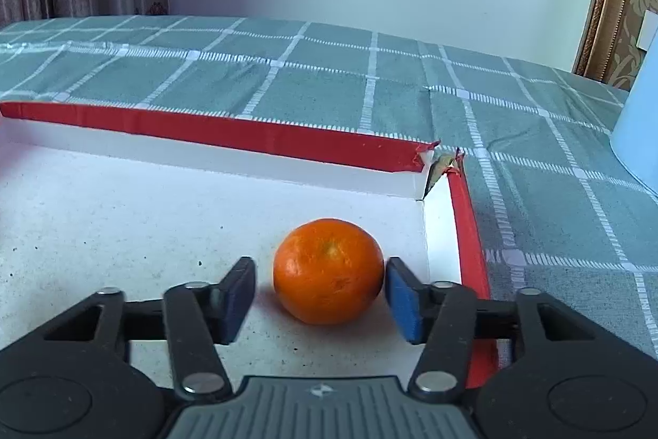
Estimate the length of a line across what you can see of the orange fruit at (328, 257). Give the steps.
Physical span ≈ 4.3 cm
Opposite edges: (328, 218), (328, 324)
Apparent span = 324 - 218 = 106 px
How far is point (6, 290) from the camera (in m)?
0.144
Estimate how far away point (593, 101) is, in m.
0.424
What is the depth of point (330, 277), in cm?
14.2
